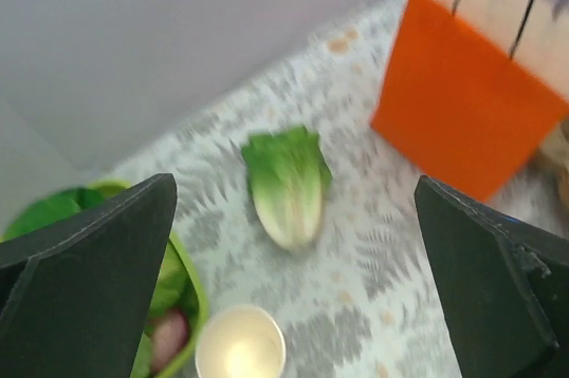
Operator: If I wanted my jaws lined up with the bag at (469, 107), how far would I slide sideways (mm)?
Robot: 196mm to the right
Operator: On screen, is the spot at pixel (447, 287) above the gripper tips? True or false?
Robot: False
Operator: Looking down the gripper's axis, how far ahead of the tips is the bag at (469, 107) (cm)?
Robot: 25.1cm
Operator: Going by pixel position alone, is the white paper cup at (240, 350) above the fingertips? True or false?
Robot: False
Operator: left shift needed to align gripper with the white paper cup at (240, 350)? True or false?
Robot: True
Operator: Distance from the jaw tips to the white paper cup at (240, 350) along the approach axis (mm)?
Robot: 19mm
